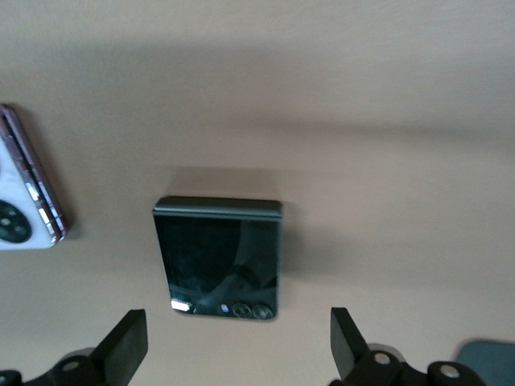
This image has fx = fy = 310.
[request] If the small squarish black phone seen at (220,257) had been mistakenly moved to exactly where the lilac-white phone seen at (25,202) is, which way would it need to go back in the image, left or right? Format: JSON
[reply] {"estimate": "right"}
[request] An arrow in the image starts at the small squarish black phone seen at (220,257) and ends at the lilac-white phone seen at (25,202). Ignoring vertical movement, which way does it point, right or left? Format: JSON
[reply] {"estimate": "left"}
